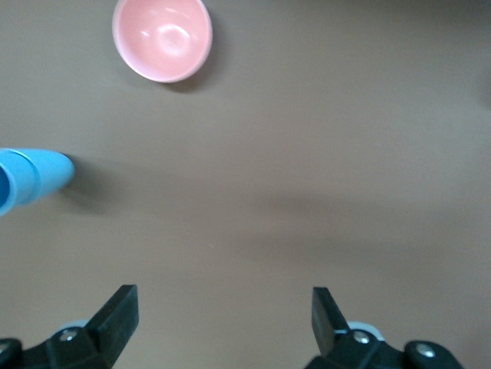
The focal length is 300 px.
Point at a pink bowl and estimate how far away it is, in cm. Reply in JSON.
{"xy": [163, 36], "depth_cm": 45.9}
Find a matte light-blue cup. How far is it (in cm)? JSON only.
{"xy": [33, 173], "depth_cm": 39.2}
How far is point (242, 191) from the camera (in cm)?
51.3
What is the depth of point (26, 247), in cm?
52.8
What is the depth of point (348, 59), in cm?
47.4
